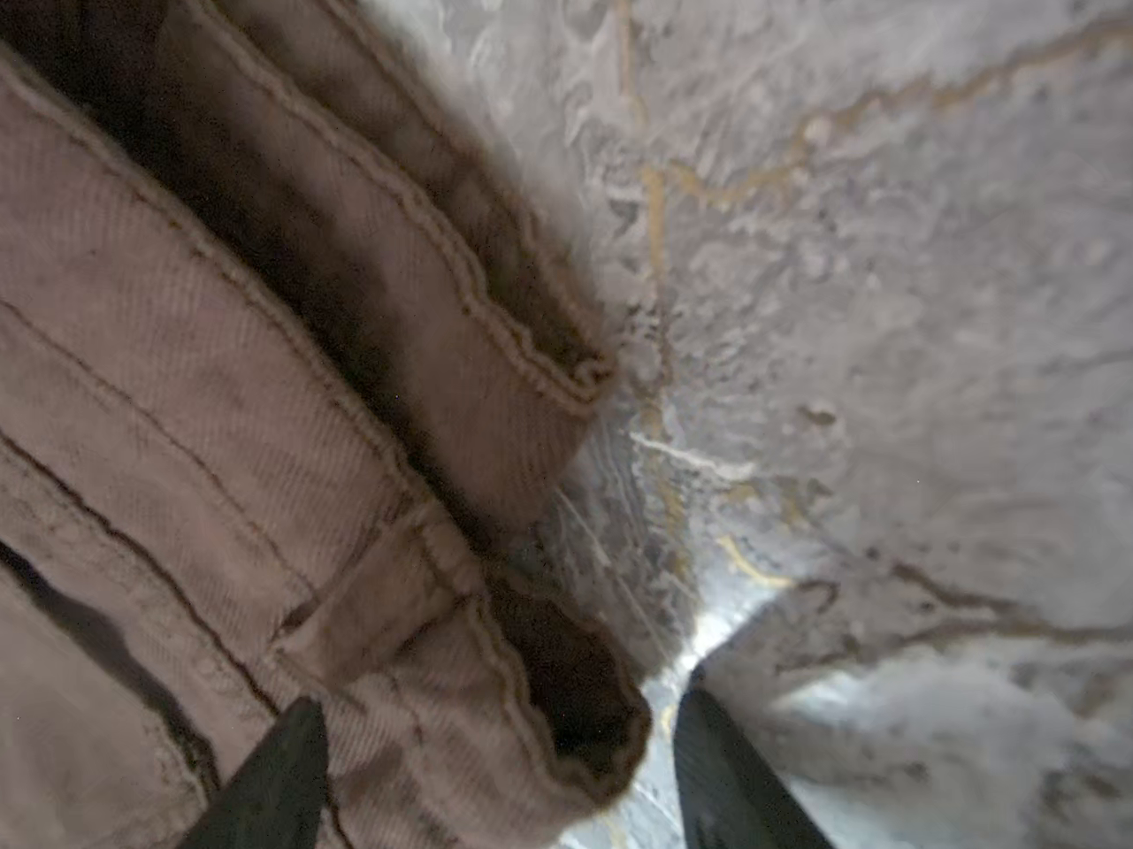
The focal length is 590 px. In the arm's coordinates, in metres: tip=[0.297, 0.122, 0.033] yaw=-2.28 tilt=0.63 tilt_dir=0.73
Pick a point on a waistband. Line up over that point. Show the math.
Waistband: at (201, 383)
Going straight down, the gripper lands at: (488, 729)
Gap right in the picture ≈ -0.044 m
Gap up in the picture ≈ 0.049 m
Picture right, in the arm's axes = (cos(yaw), sin(yaw)) = (cos(-2.28), sin(-2.28)) = (-0.651, -0.759)
Picture up, in the arm's axes = (-sin(yaw), cos(yaw)) = (0.759, -0.651)
Move = gap right * picture right + gap up * picture up = -0.044 * (-0.651, -0.759) + 0.049 * (0.759, -0.651) = (0.066, 0.001) m
Target = tip + move = (0.297, 0.122) + (0.066, 0.001) = (0.363, 0.123) m
Length of the move = sqrt(0.066^2 + 0.001^2) = 0.066 m
Lined up to begin with (within 0.02 m)? 0.066 >= 0.02, so no
